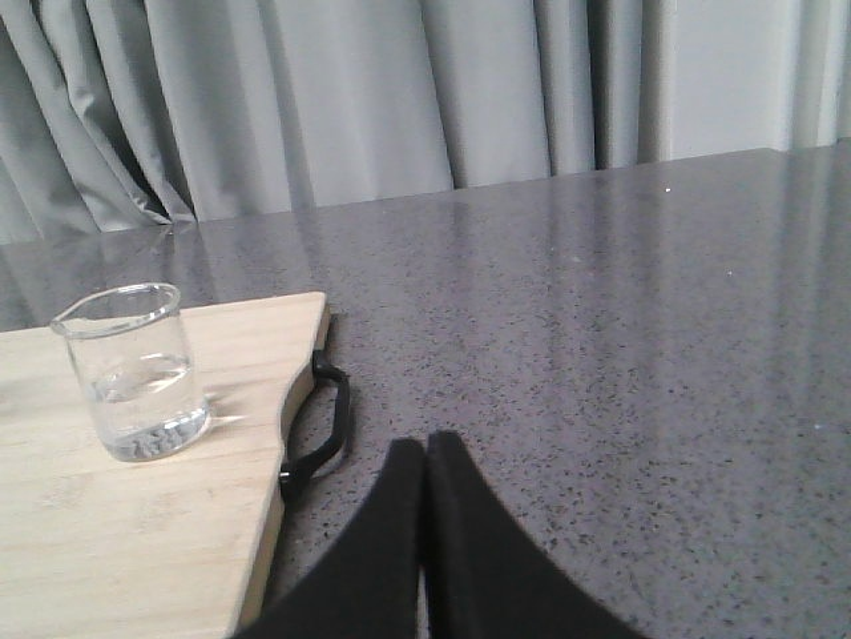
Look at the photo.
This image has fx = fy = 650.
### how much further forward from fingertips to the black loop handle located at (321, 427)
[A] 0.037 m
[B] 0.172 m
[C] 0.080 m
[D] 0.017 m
B

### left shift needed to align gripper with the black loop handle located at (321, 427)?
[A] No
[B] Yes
B

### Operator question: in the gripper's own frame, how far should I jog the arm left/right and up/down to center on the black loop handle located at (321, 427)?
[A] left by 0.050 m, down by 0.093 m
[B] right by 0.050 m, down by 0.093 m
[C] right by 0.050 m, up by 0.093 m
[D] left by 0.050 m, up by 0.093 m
A

